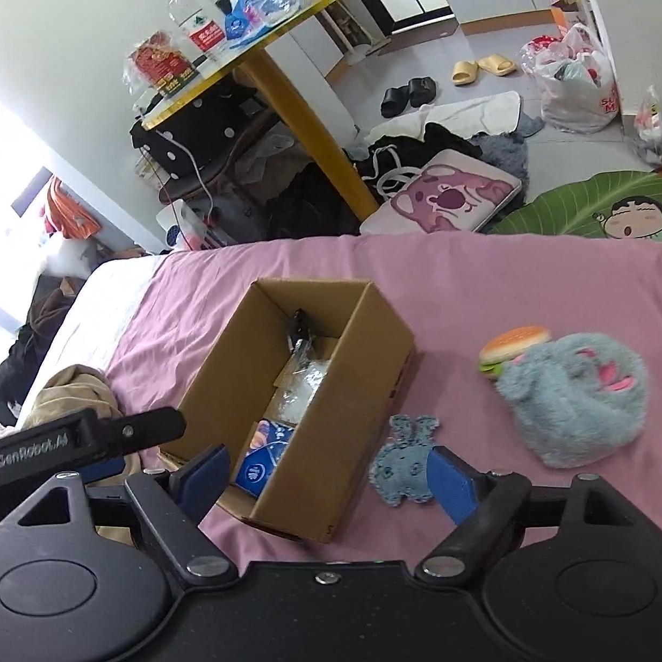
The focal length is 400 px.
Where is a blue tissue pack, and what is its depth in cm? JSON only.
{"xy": [272, 437], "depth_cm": 35.7}
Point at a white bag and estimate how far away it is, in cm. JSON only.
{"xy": [579, 105], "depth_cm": 81.3}
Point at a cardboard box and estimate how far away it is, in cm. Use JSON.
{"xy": [304, 501], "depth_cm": 26.7}
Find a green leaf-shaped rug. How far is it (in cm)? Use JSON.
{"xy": [615, 204], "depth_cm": 74.7}
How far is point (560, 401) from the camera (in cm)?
20.3
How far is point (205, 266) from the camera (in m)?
0.654
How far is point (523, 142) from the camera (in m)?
1.011
